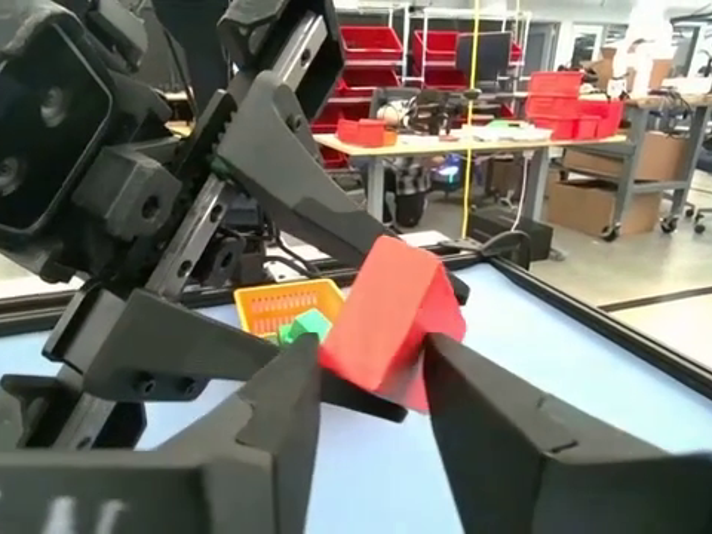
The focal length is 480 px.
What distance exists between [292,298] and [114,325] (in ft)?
1.294

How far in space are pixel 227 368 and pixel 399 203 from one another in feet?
10.344

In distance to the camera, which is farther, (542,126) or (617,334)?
(542,126)

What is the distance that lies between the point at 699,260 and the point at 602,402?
3006 millimetres

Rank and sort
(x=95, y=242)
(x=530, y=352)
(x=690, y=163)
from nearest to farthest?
(x=95, y=242) < (x=530, y=352) < (x=690, y=163)

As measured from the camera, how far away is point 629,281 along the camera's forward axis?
8.470ft

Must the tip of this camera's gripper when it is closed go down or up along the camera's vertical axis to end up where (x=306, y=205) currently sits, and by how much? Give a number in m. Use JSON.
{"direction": "up", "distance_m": 0.036}

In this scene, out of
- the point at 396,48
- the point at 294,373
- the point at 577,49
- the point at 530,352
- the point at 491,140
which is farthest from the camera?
the point at 577,49

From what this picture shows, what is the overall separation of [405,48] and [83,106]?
12.089ft

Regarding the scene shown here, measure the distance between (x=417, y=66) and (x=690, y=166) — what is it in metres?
1.881

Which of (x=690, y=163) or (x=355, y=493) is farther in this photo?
(x=690, y=163)

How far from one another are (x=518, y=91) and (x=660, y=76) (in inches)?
32.55

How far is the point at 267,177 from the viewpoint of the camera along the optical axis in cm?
13.0

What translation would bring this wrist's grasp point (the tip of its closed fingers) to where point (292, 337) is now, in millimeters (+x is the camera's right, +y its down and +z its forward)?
(-62, 46, 330)

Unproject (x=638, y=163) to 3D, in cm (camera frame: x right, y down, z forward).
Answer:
(166.8, -61.2, 293.2)

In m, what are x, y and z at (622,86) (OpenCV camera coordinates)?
(1.472, -1.001, 2.738)

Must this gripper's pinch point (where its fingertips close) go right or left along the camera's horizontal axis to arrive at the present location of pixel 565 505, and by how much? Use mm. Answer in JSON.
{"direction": "right", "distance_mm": 20}

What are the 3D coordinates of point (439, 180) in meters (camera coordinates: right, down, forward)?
(0.593, -0.623, 3.481)

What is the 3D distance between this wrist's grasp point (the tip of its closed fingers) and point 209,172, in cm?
7.0

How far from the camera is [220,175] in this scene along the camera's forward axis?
0.135 meters

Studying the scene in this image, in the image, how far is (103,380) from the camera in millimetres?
116

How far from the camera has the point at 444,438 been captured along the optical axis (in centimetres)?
9.3

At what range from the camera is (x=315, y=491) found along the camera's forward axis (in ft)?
1.113

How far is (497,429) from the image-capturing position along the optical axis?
7.1cm

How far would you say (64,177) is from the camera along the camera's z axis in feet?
0.394

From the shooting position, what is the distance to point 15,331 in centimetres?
52.2

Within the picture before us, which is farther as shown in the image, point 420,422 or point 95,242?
point 420,422
